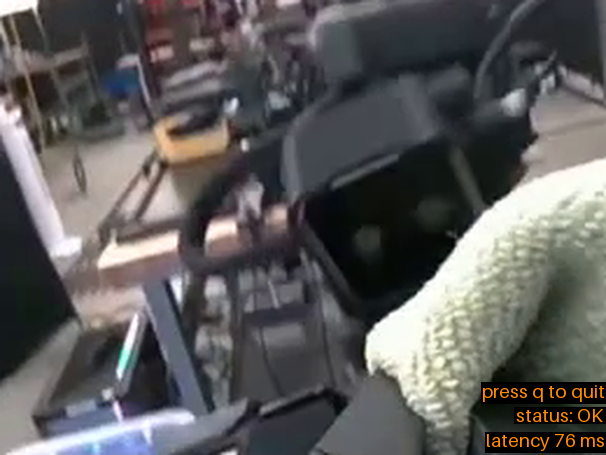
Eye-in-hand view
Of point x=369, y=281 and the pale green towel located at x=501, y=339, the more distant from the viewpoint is point x=369, y=281.
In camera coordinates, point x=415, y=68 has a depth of 24.2 cm.
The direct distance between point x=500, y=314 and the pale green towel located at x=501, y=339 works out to 0.3 cm.
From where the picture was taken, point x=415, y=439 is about 7.7 cm away.
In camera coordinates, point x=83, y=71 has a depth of 539.3 cm.
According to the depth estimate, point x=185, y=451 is 21.9 cm from the camera.
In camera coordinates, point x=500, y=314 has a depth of 9.0 cm.
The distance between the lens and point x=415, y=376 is 8.9 cm.
